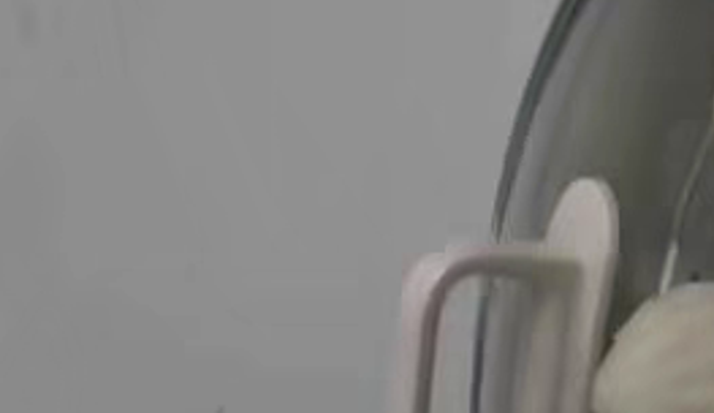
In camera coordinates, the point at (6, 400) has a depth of 52.5 cm.
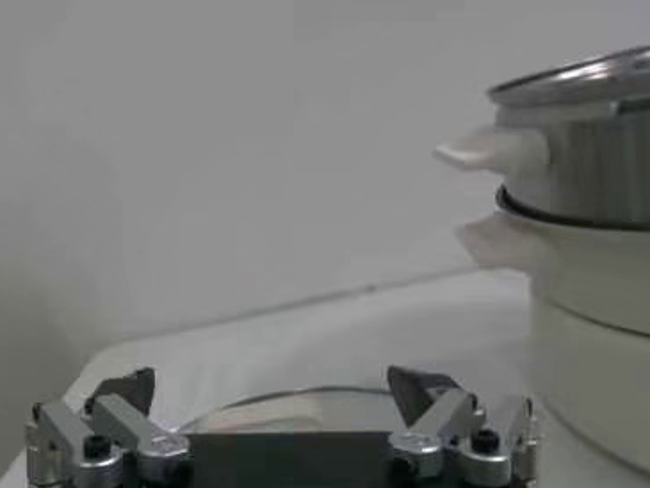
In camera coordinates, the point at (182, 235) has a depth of 70.5 cm.
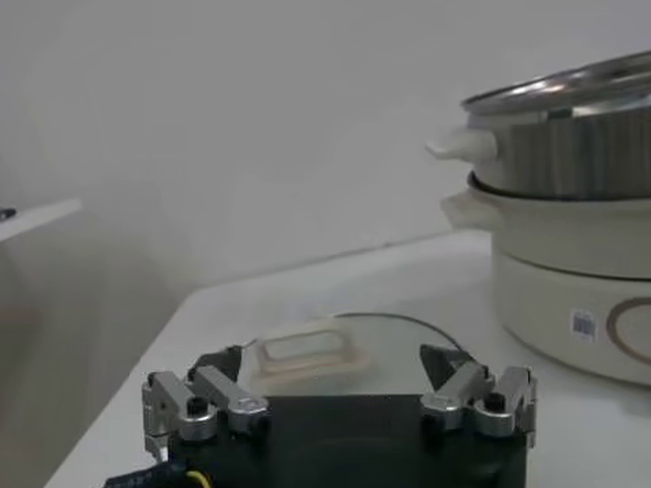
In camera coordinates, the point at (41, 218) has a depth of 57.7 cm.
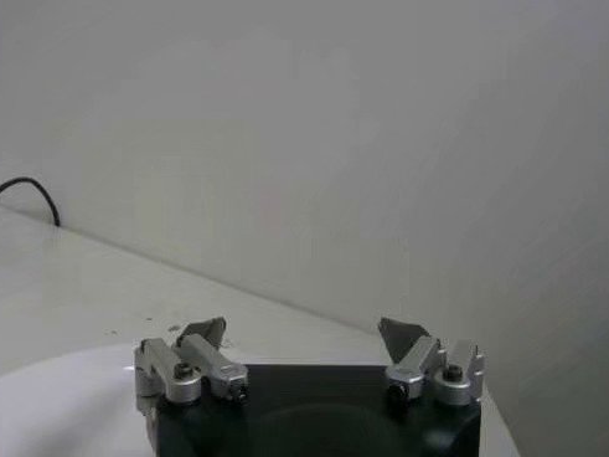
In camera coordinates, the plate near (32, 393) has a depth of 24.6 cm.
